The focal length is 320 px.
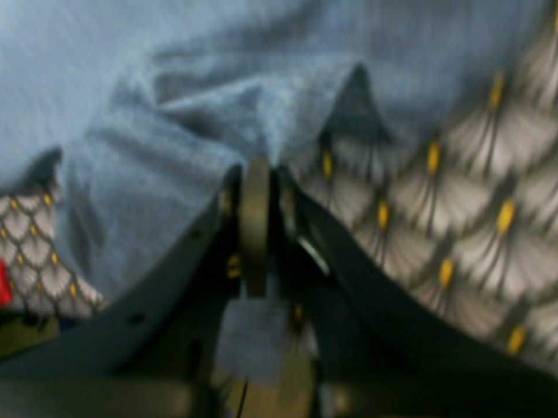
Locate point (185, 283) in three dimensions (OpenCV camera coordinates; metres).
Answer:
(-0.020, 0.016, 0.067)

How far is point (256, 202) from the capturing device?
9.2 centimetres

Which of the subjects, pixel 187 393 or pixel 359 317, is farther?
pixel 359 317

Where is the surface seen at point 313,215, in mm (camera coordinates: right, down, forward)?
(9, 2, 89)

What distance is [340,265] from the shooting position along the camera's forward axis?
73 millimetres

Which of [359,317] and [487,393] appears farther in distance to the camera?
[359,317]

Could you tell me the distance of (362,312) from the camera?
61 mm

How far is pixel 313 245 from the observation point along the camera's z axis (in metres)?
0.08

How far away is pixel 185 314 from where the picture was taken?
64 mm

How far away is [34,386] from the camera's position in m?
0.04

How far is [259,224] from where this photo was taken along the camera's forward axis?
91 millimetres

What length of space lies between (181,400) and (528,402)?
0.04 metres

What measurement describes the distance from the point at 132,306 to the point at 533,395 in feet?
0.21

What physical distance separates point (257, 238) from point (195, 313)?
0.03 meters

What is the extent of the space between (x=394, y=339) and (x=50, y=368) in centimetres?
5.4

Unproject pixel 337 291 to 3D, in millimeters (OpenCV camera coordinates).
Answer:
(13, 18, 69)

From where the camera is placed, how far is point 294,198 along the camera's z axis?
0.314 ft

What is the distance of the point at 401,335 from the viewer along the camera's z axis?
55mm

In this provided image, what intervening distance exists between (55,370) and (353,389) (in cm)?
4.3

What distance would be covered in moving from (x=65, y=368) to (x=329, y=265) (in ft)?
0.17
